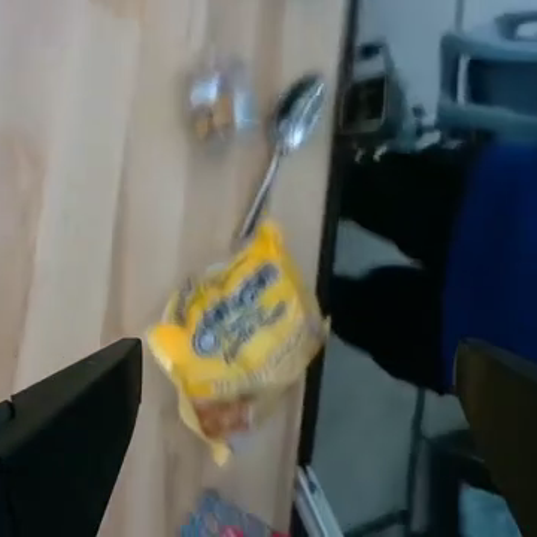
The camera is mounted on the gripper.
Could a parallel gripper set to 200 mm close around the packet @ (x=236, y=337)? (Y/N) Y.
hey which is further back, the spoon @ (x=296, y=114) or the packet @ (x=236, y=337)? spoon
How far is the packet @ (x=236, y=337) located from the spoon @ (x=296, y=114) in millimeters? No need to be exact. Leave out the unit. 180
